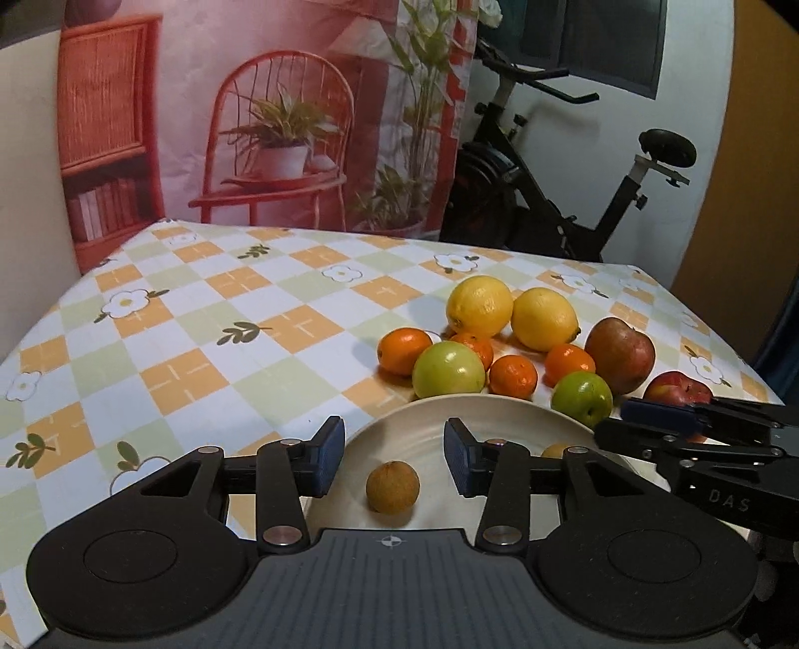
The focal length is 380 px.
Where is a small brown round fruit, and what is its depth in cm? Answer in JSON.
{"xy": [393, 487], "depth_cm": 17.0}
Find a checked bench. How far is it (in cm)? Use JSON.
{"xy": [200, 319], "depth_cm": 30.7}
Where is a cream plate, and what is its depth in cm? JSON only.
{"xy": [505, 415], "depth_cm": 23.0}
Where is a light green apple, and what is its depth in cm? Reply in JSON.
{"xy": [448, 369], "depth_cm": 23.4}
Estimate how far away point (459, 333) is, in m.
0.316
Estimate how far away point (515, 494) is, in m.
0.072
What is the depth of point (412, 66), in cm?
92.3
